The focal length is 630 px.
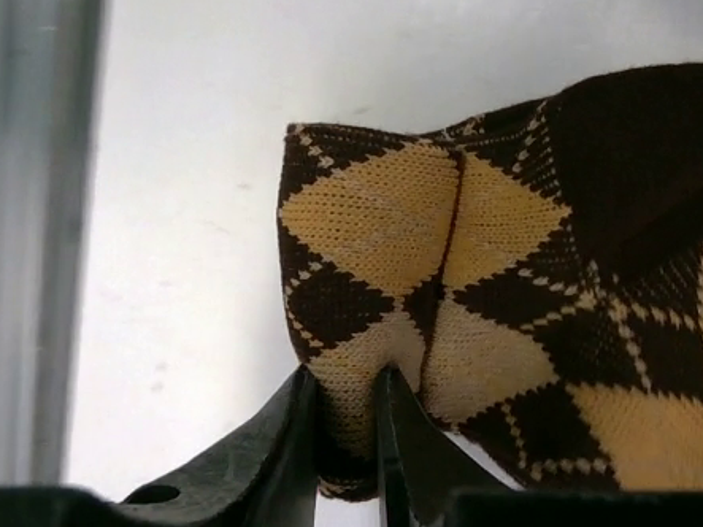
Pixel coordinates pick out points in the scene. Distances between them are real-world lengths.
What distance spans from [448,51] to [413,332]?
0.210ft

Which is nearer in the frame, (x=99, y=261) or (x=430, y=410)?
(x=430, y=410)

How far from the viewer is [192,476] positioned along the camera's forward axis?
3.20 inches

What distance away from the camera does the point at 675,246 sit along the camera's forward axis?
0.422 feet

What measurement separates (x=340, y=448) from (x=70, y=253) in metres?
0.116

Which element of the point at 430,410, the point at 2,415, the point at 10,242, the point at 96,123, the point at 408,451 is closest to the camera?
the point at 408,451

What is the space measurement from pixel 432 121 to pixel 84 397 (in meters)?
0.152

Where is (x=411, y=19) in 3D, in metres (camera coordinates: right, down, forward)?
(0.014, -0.055, 0.145)

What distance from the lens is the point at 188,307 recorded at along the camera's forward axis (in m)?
0.188

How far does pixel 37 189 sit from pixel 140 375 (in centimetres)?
6.6

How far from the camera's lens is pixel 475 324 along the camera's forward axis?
143mm

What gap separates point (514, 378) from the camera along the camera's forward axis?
0.472 ft

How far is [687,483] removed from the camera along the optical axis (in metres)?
0.137

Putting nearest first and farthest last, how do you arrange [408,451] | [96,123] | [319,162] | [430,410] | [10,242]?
[408,451] → [319,162] → [430,410] → [96,123] → [10,242]

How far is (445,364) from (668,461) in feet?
0.182

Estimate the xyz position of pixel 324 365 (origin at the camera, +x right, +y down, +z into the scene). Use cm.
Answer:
(-0.6, 2.2, 13.3)

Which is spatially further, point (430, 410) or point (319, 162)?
point (430, 410)

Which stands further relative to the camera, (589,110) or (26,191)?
(26,191)

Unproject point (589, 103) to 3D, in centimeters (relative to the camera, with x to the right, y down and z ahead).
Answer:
(5.0, -3.3, 13.1)

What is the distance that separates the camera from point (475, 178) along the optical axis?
5.38 inches

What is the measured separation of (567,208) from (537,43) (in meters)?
0.037

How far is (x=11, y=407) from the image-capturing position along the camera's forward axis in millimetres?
228

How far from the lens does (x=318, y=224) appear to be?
0.426 ft
